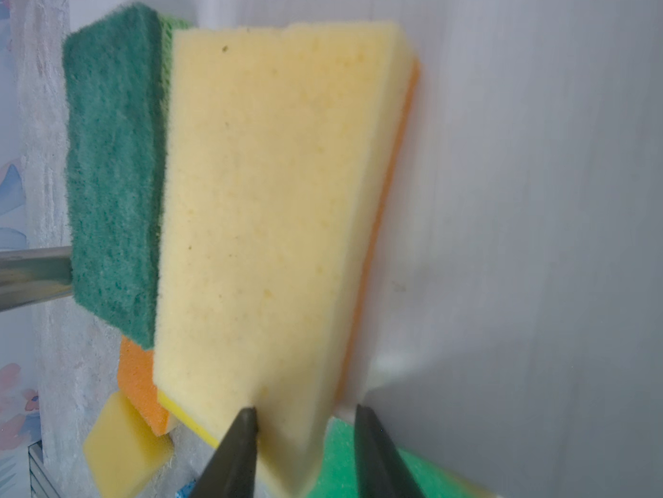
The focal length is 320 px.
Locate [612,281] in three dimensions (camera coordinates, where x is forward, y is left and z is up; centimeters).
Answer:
(6.8, -5.4, -0.6)

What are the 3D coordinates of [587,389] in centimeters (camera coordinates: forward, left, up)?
(7.1, -5.2, -2.7)

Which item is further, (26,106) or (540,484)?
(26,106)

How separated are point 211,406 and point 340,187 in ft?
0.26

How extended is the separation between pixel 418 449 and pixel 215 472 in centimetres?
5.4

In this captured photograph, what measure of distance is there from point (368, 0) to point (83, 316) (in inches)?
15.90

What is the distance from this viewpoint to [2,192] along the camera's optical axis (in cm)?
41.7

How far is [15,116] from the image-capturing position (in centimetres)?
41.7

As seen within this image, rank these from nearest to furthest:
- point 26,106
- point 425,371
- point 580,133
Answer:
1. point 580,133
2. point 425,371
3. point 26,106

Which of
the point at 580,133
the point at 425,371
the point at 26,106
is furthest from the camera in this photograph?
the point at 26,106

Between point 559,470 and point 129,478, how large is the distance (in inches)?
12.74

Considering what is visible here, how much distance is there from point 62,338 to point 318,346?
450 mm

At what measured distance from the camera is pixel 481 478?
0.08 m

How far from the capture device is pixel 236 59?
84mm

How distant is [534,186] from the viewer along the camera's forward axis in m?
0.07

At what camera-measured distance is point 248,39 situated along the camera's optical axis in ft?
0.27

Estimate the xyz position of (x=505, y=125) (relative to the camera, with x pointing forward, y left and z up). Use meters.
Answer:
(0.073, -0.038, 0.025)

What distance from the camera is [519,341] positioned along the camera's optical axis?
76 millimetres

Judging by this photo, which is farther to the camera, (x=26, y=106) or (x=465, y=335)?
(x=26, y=106)

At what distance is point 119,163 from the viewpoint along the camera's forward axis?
4.55 inches

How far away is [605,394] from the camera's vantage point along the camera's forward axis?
0.230ft

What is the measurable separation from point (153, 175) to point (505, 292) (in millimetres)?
112

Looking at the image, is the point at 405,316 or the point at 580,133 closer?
the point at 580,133
